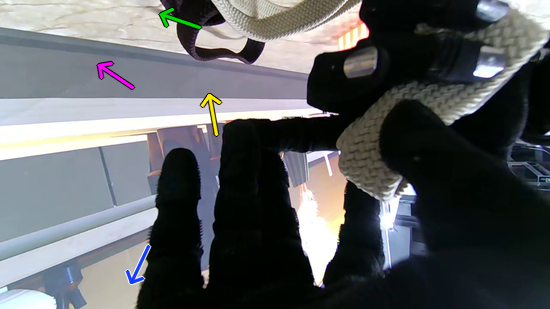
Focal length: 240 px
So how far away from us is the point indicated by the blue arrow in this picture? 32.6 centimeters.
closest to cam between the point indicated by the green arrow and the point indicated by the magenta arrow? I'd say the point indicated by the green arrow.
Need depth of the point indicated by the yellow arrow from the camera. Somewhere near 48.1 centimeters.
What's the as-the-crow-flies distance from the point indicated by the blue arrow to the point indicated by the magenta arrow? Estimated: 31.6 centimeters.
